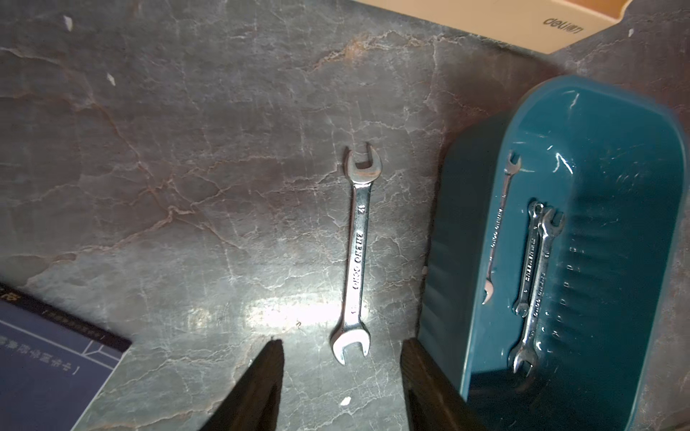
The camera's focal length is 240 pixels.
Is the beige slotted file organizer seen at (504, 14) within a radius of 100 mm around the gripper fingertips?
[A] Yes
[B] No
B
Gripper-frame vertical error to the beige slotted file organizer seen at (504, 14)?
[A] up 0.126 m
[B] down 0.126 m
A
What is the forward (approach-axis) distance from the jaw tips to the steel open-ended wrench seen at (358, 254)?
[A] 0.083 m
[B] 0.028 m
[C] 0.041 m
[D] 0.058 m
A
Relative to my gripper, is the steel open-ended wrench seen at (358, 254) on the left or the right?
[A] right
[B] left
A
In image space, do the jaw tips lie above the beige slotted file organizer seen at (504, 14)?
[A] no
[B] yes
A
